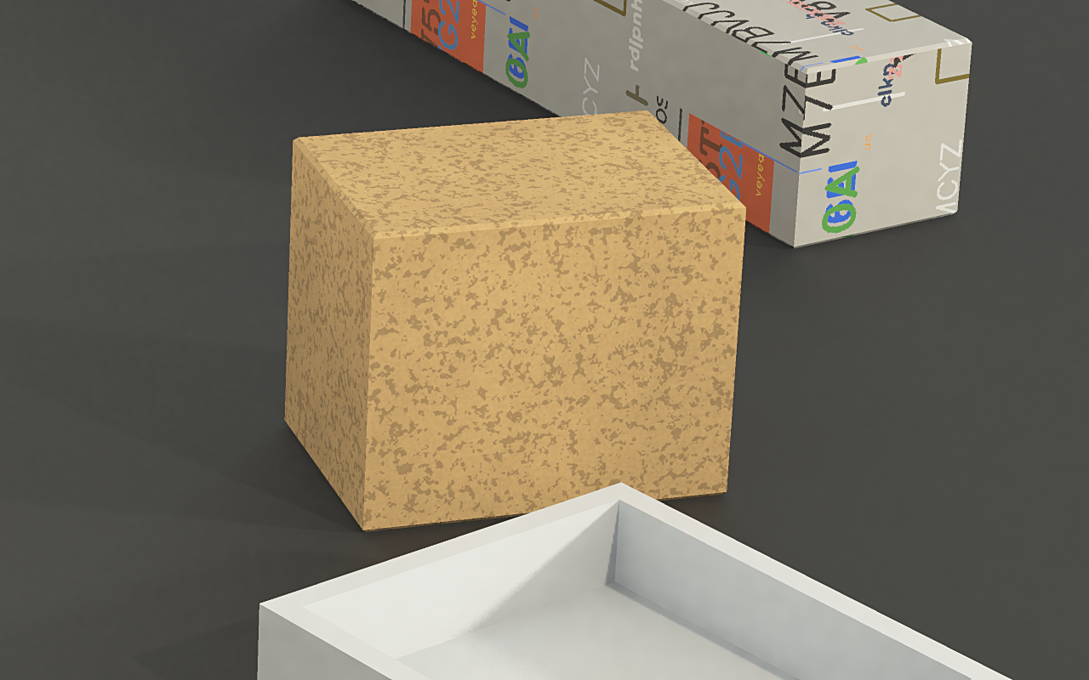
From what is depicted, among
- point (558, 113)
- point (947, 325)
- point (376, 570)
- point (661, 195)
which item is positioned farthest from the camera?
point (558, 113)

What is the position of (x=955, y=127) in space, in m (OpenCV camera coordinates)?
(0.083, -0.043, 0.969)

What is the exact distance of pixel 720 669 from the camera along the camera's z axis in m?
0.779

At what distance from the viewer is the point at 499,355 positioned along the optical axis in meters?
0.822

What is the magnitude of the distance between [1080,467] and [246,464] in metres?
0.150

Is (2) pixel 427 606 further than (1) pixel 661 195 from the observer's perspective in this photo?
No

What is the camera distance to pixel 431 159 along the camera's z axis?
838mm

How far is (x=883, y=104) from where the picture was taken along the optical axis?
0.956 metres

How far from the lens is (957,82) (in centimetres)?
96.5

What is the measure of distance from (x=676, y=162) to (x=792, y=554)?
0.072m

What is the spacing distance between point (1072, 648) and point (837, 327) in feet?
0.448

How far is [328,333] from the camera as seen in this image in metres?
0.835

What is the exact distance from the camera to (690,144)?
0.980 metres

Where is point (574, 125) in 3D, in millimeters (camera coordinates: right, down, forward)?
(5, -38, 857)

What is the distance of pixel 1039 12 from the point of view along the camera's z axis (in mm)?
1098

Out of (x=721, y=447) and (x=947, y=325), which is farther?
(x=947, y=325)

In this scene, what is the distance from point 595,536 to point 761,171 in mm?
177
